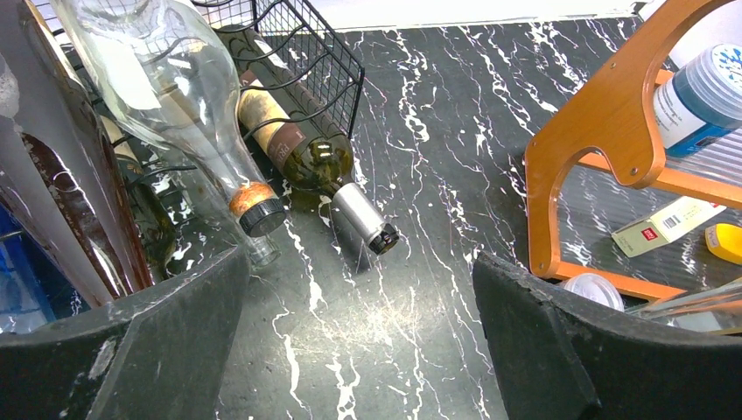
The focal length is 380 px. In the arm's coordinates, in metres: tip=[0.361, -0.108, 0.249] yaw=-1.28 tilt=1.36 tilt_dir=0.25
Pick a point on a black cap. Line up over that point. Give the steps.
Black cap: at (261, 219)
Spot straight below the gripper: (310, 345)
Error right in the picture ≈ -0.045 m
Error up in the picture ≈ 0.047 m
Picture right, in the arm's axes = (cos(yaw), sin(yaw)) = (cos(-1.28), sin(-1.28)) = (0.287, -0.958)
Picture up, in the arm's axes = (-sin(yaw), cos(yaw)) = (0.958, 0.287)
Move = error right * picture right + error up * picture up = -0.045 * (0.287, -0.958) + 0.047 * (0.958, 0.287) = (0.032, 0.057) m
New position = tip + move = (0.361, -0.108) + (0.032, 0.057) = (0.393, -0.051) m
Length of the move = sqrt(0.032^2 + 0.057^2) = 0.065 m
Lined up to begin with (within 0.02 m)? 0.065 >= 0.02, so no
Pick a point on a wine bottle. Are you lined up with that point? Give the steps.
Wine bottle: at (63, 194)
Spot straight below the gripper: (310, 345)
Error right in the picture ≈ -0.158 m
Error up in the picture ≈ 0.056 m
Picture right, in the arm's axes = (cos(yaw), sin(yaw)) = (cos(-1.28), sin(-1.28)) = (0.287, -0.958)
Picture up, in the arm's axes = (-sin(yaw), cos(yaw)) = (0.958, 0.287)
Move = error right * picture right + error up * picture up = -0.158 * (0.287, -0.958) + 0.056 * (0.958, 0.287) = (0.008, 0.167) m
New position = tip + move = (0.361, -0.108) + (0.008, 0.167) = (0.369, 0.059) m
Length of the move = sqrt(0.008^2 + 0.167^2) = 0.167 m
Lined up (within 0.02 m)? 0.167 >= 0.02, so no
